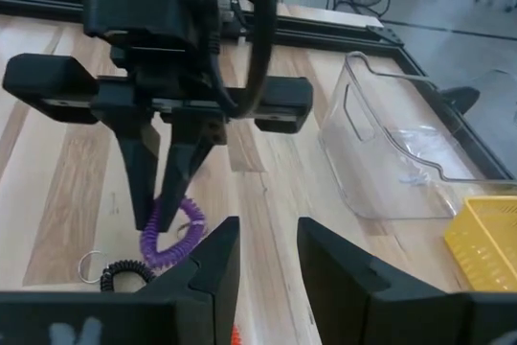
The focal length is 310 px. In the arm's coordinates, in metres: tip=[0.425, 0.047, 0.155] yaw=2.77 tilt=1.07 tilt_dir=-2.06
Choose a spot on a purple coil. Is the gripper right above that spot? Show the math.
Purple coil: pixel (163, 259)
Spot straight below the gripper: (207, 337)
Offset right in the image ≈ -0.038 m
Offset up in the image ≈ 0.021 m
Image right, in the arm's axes = (cos(yaw), sin(yaw)) = (cos(2.77), sin(2.77)) = (-0.932, 0.363)
Image up, in the arm's axes = (-sin(yaw), cos(yaw)) = (-0.363, -0.932)
Move = offset right × image right + offset up × image up = -0.038 × (-0.932, 0.363) + 0.021 × (-0.363, -0.932) = (0.028, -0.033) m
Target = tip + move = (0.425, 0.047) + (0.028, -0.033) = (0.453, 0.014) m
Length of the move = √(0.028² + (-0.033)²) = 0.043 m
Lined up (within 0.02 m)? 0.043 ≥ 0.02, so no
